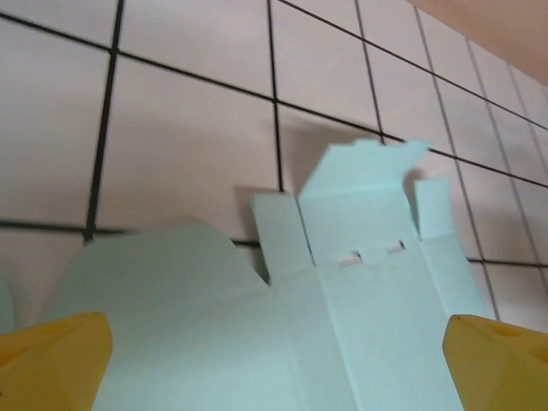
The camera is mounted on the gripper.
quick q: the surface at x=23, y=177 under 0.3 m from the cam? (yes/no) yes
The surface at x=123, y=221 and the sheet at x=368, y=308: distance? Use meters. 0.150 m
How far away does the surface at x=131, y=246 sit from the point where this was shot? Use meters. 0.153 m
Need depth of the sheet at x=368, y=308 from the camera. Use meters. 0.209 m
